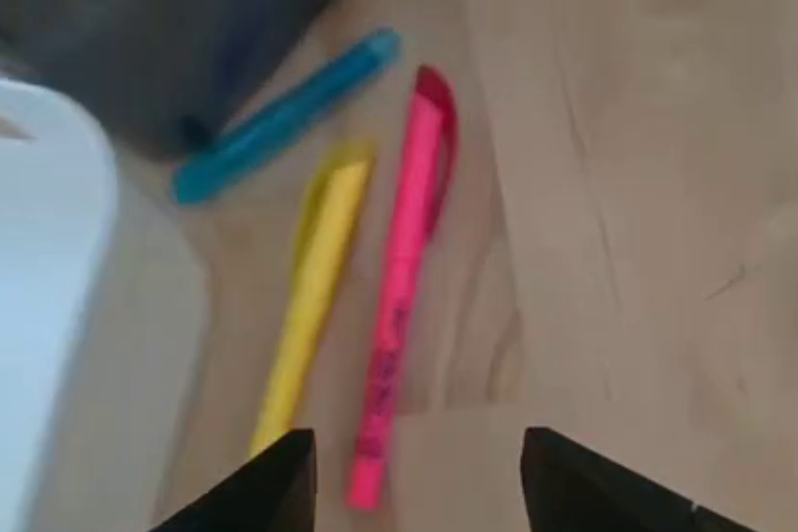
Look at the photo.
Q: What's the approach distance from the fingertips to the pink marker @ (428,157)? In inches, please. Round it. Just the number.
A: 4
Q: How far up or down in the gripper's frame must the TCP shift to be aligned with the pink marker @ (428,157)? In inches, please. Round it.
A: up by 2
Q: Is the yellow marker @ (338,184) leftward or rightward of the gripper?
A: left
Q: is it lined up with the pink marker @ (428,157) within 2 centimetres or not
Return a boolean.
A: False
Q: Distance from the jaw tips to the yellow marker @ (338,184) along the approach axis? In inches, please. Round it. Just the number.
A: 4
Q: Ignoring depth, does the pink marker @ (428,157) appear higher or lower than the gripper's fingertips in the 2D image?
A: Higher
